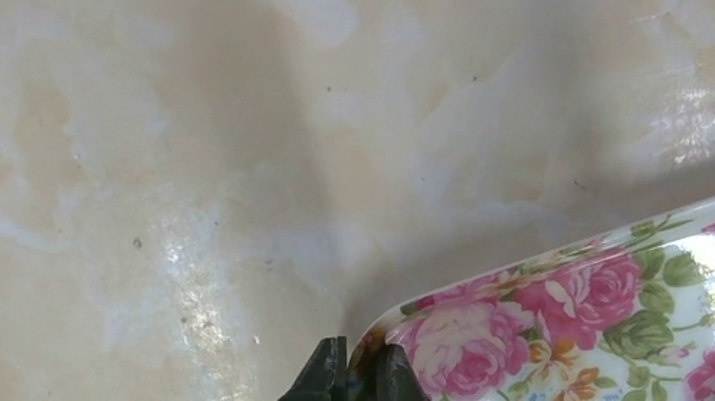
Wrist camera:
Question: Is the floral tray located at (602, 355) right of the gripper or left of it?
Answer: I'm going with right.

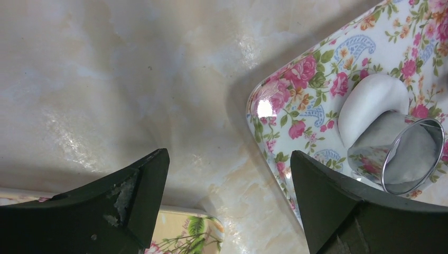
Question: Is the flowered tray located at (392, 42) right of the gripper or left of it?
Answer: I'm going with right.

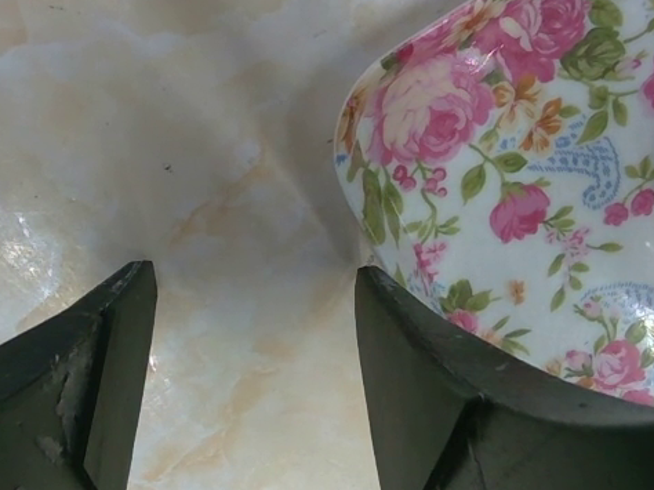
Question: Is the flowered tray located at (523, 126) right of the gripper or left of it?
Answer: I'm going with right.

